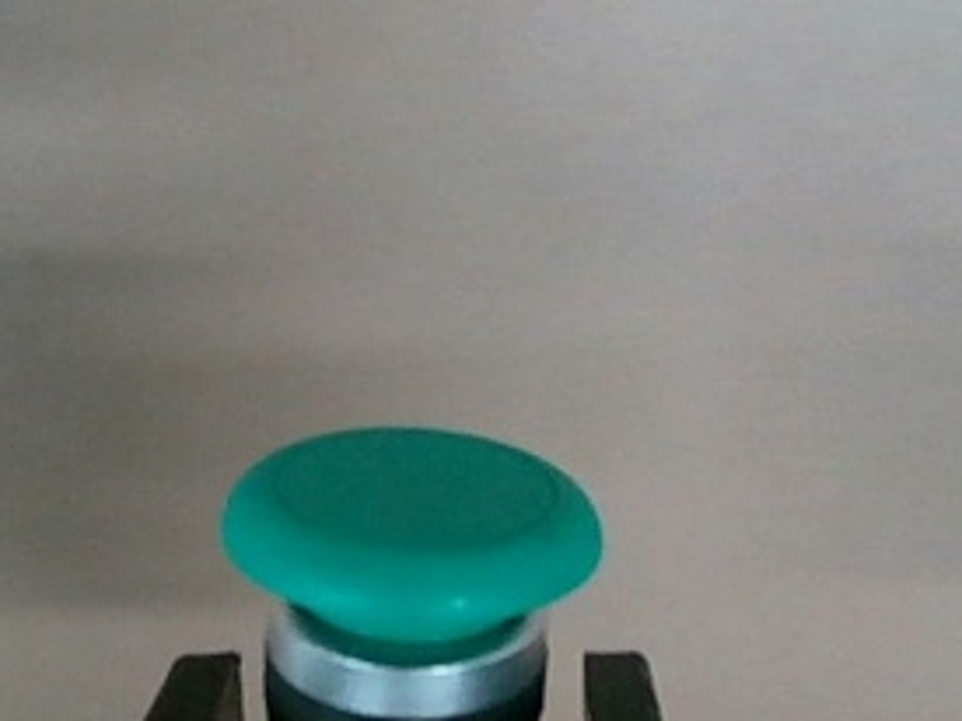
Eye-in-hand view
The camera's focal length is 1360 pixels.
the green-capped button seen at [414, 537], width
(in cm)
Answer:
Something like 4 centimeters.
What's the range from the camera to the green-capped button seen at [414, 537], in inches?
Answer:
The depth is 5 inches.
